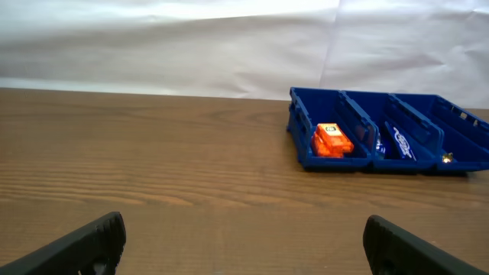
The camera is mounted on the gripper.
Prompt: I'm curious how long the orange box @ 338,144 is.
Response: About 5.8 centimeters.

